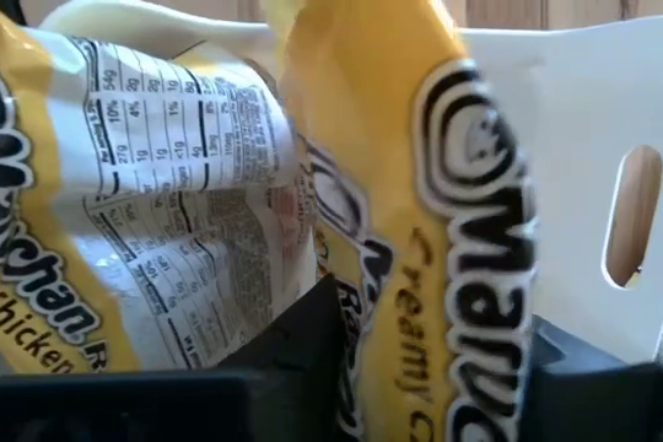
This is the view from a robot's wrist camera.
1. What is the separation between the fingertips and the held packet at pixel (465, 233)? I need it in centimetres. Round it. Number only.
6
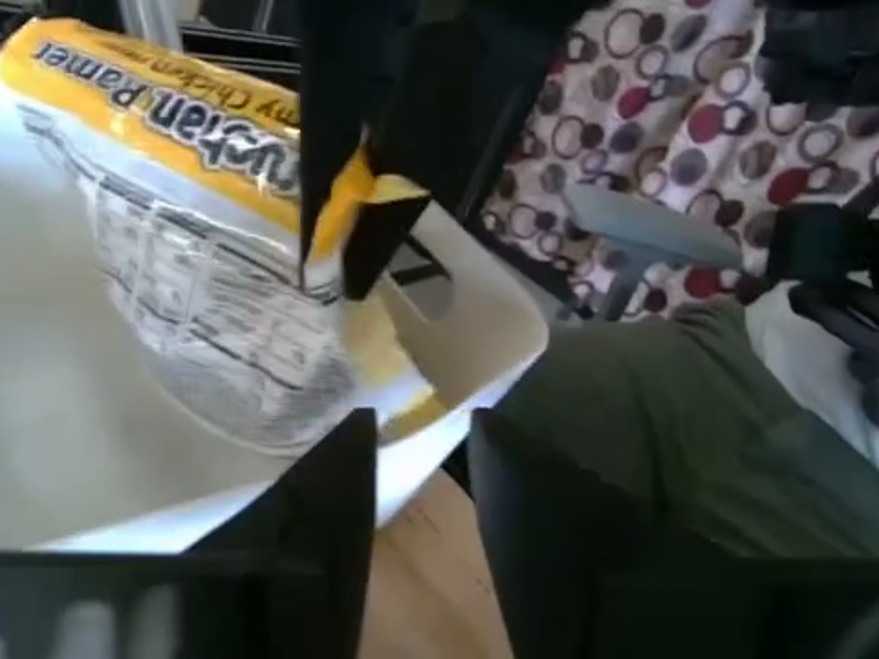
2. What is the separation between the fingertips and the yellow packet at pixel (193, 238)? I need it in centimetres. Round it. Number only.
8
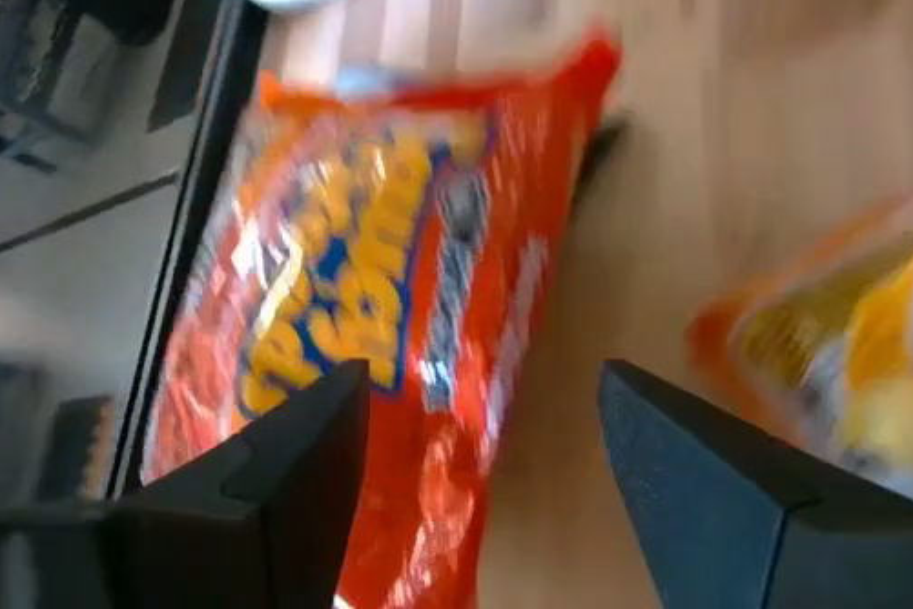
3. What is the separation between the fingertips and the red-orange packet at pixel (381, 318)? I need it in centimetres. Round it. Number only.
3
